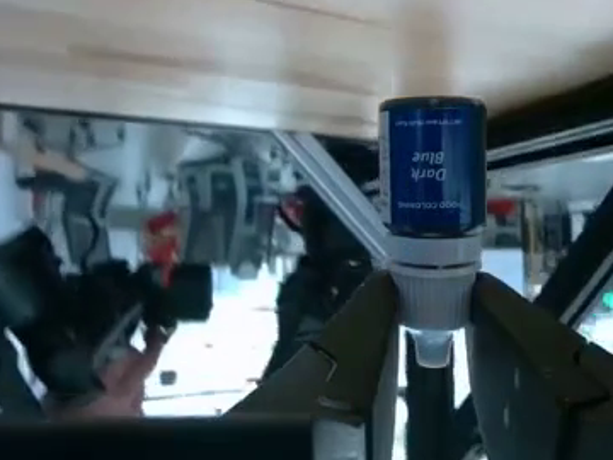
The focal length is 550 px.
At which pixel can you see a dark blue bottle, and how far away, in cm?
(435,166), 9.1 cm

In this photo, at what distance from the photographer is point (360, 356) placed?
7.2 centimetres

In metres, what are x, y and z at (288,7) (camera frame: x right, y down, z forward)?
(-0.006, -0.074, 0.185)

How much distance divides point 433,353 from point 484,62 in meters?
0.164

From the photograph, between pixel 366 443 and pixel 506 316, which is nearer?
pixel 366 443

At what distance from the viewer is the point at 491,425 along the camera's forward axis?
8.8cm

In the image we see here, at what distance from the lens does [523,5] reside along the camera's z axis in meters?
0.172

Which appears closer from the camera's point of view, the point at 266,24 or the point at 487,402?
the point at 487,402

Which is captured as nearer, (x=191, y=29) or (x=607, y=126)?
(x=191, y=29)

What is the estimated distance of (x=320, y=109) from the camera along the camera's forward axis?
317 mm

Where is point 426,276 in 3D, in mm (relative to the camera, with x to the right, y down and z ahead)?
(21, 8, 94)

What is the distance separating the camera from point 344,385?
0.066m

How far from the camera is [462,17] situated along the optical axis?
0.184 meters

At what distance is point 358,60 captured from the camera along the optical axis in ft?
0.764

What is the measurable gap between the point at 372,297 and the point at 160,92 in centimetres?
23.0

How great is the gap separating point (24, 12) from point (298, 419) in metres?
0.207

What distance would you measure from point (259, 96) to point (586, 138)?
0.559 feet

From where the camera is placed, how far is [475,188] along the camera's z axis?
9.3 centimetres
